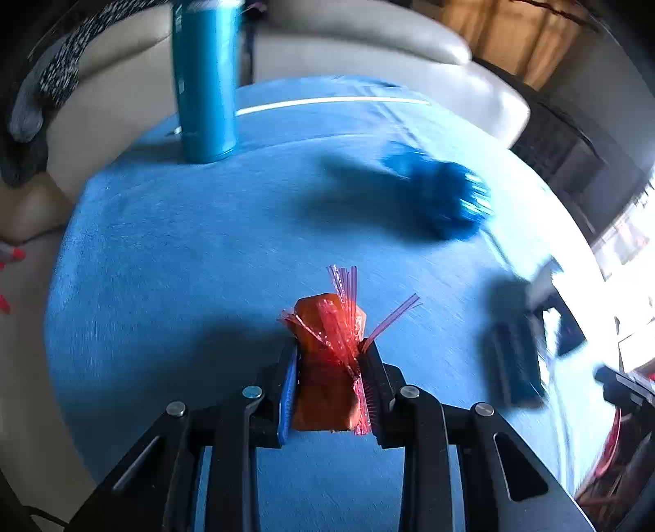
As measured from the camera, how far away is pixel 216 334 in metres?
0.135

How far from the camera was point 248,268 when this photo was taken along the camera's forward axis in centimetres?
16.2

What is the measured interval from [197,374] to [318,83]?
1.793 ft

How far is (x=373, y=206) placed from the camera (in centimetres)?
21.6

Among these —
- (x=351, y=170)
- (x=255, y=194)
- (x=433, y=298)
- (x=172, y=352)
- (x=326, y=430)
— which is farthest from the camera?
(x=351, y=170)

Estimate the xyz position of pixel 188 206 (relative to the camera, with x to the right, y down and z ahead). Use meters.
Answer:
(-0.116, -0.063, 0.181)

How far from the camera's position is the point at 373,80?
0.472m

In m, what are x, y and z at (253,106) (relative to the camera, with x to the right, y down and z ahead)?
(-0.110, -0.263, 0.301)

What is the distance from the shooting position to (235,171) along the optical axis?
21.2cm

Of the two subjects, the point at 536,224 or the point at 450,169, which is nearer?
the point at 450,169

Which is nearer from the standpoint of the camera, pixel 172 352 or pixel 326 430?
pixel 326 430

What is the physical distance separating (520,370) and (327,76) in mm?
647

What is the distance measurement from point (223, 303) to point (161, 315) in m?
0.044

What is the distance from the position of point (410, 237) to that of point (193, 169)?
0.217 m

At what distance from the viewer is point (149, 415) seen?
0.330 feet

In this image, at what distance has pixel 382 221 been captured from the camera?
0.207 m

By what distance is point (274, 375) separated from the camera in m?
0.092

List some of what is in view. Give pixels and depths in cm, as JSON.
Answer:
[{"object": "blue cloth", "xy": [205, 246], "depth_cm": 16.5}, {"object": "crumpled blue foil wrapper", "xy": [446, 197], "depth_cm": 17.9}, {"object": "orange-red candy wrapper", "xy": [328, 360], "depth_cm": 10.9}, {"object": "tall teal bottle", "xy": [205, 82], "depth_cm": 14.9}]
